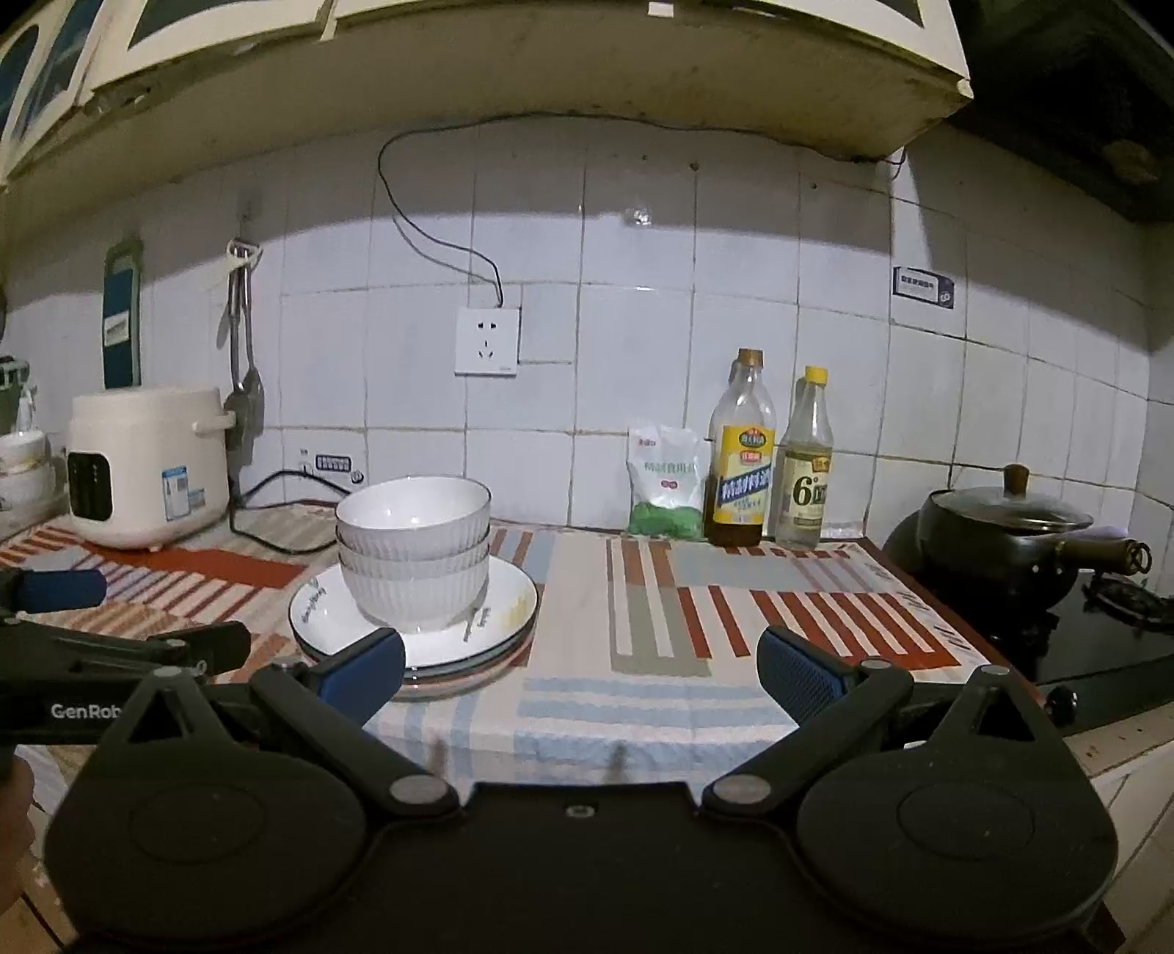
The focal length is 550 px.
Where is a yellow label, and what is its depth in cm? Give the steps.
Pixel: (743, 461)
Opposite edges: (739, 524), (747, 425)
Size in the image = √((747 − 739)² + (524 − 425)²) = 99 px
True size ≈ 13.0 cm
Distance = focal length × true size ÷ size in the image = 550 × 13.0 ÷ 99 = 72.2 cm
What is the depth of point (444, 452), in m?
0.763
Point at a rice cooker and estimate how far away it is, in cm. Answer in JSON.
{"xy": [144, 461], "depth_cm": 52.2}
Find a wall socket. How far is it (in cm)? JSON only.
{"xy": [486, 332], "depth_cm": 70.9}
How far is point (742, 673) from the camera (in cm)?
41.5
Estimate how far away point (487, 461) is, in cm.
76.4
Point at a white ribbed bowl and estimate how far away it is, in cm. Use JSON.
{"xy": [430, 505], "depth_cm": 44.6}
